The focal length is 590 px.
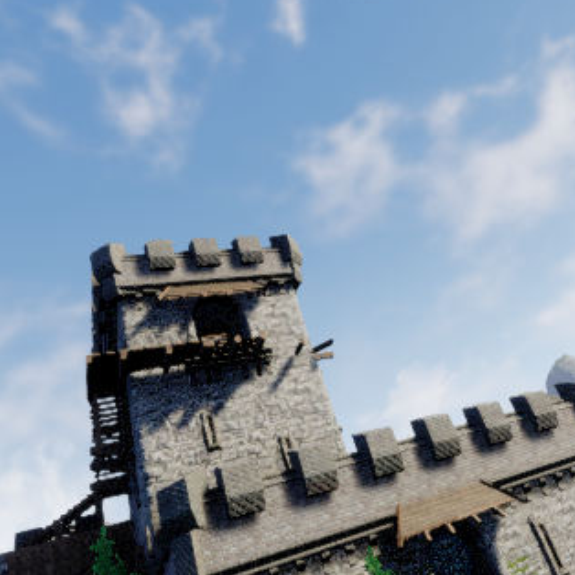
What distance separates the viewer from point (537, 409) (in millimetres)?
27351

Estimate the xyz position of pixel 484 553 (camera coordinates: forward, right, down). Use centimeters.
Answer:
(2401, 841, 1142)

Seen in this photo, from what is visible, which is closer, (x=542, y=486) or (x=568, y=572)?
(x=568, y=572)

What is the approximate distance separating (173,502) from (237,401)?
31.0ft

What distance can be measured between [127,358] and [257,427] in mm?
7177

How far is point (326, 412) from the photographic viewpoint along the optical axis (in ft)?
105

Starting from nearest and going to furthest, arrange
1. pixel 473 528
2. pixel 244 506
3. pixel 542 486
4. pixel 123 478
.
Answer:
pixel 244 506
pixel 473 528
pixel 542 486
pixel 123 478

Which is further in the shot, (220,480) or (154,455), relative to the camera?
(154,455)

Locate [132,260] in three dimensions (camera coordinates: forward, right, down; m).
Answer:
(34.60, -8.19, -1.33)

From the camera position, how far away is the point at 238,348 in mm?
32238

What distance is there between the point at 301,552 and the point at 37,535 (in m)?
21.1

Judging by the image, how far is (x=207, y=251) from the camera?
3550 cm

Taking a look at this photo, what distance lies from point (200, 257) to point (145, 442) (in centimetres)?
1082

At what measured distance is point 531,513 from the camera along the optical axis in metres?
25.0

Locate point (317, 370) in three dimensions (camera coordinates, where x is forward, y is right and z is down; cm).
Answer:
(3353, 194, 488)

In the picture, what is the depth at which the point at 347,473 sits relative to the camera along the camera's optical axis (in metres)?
24.2

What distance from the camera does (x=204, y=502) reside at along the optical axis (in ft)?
73.6

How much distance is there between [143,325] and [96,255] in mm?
4919

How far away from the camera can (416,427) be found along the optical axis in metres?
26.4

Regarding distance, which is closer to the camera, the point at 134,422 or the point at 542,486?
the point at 542,486

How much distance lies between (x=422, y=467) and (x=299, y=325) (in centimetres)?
1260

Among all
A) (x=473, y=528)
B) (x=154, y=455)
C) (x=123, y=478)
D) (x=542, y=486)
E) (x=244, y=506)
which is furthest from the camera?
(x=123, y=478)

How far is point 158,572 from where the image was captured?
2560 cm
